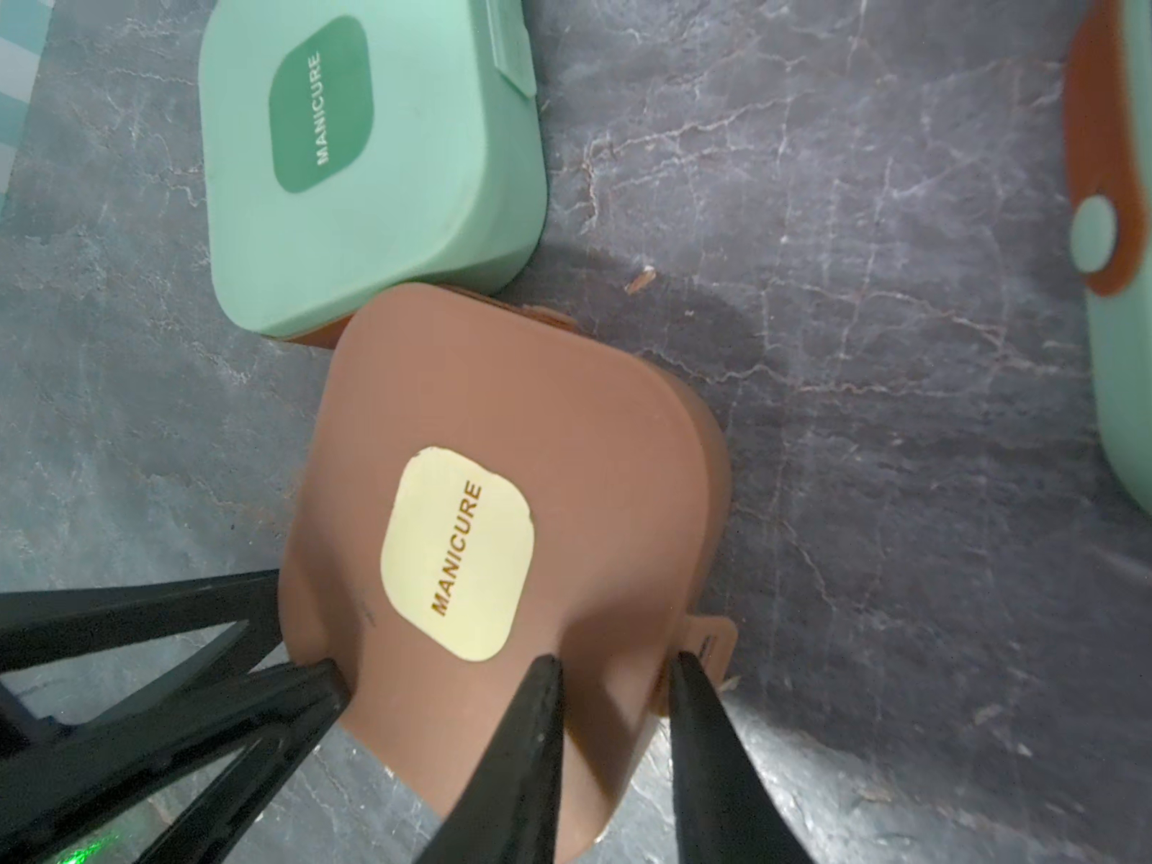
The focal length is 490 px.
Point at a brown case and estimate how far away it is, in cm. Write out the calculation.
Position in the image: (450, 373)
Endpoints: (298, 497), (728, 657)
Size in the image = √((728 − 298)² + (657 − 497)²) = 459 px
Physical size ≈ 11.8 cm
Depth = focal length × physical size / size in the image = 490 × 11.8 / 459 = 12.6 cm
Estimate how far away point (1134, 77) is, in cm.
7.7
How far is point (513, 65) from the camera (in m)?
0.12
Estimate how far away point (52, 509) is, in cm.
24.5
